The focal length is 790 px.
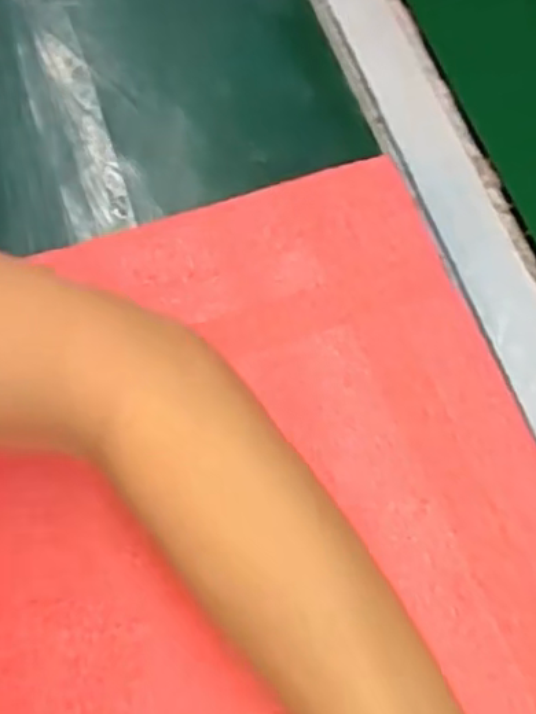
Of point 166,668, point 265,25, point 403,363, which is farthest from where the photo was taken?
point 265,25

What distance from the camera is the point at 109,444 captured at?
0.784 ft

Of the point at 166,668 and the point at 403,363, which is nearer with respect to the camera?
the point at 166,668

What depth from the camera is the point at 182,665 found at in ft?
0.96

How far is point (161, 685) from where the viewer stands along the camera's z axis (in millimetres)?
292

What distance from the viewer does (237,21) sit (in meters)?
0.39

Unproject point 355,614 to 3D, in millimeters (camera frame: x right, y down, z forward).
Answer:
(22, 73, 249)

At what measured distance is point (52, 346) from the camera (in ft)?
0.76

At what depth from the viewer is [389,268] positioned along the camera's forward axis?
35.4cm

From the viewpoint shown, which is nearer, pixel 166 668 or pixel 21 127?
pixel 166 668

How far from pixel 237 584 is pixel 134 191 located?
197mm

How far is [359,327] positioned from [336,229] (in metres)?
0.05

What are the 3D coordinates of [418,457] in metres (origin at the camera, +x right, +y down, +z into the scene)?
(0.055, 0.037, 0.332)

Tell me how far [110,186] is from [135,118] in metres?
0.04

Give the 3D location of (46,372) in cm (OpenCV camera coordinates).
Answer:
(-6.7, 0.4, 23.0)

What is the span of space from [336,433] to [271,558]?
0.09 m

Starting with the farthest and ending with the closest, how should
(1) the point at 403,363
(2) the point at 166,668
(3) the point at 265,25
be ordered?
(3) the point at 265,25, (1) the point at 403,363, (2) the point at 166,668

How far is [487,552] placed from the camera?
0.32 meters

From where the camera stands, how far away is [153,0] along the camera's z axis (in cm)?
39.6

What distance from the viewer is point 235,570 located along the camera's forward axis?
0.24m

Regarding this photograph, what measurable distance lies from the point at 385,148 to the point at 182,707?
255mm

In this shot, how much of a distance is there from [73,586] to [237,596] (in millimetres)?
86
